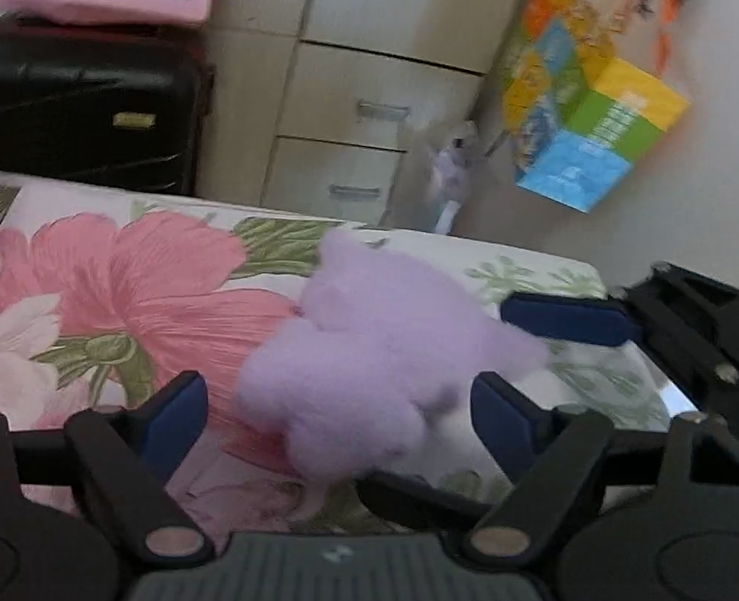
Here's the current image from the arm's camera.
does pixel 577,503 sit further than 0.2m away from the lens no
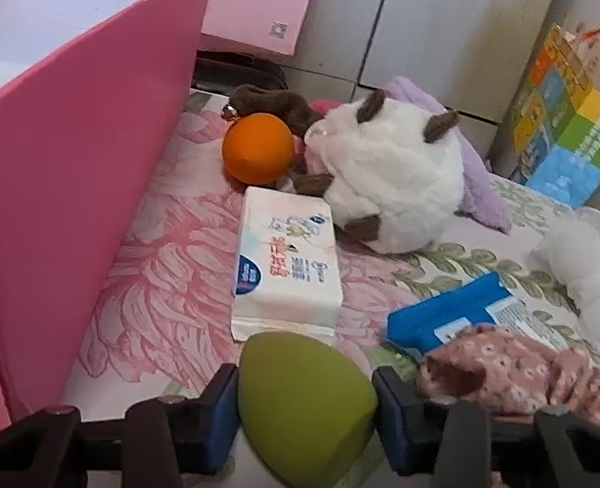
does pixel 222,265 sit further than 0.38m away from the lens no
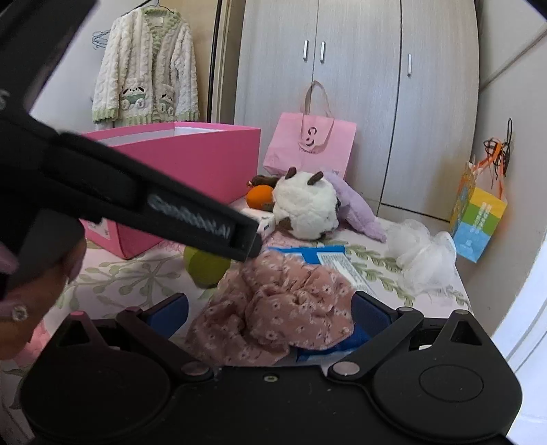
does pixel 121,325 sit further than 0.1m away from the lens no
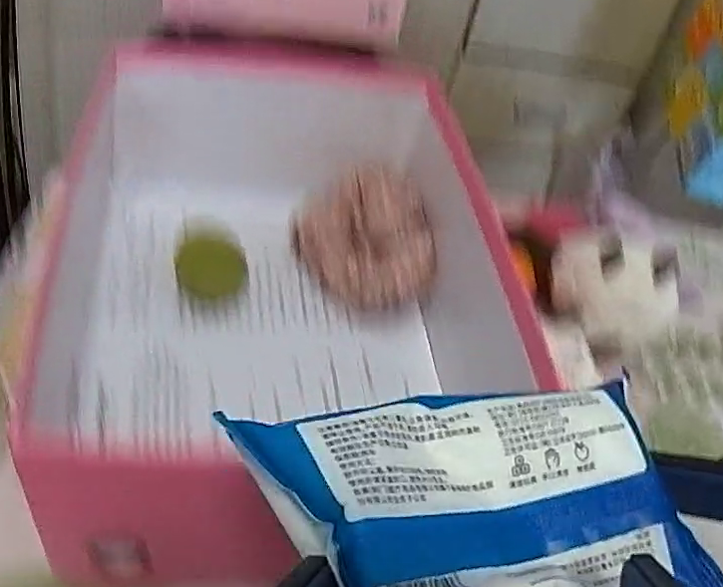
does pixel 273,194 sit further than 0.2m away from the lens yes
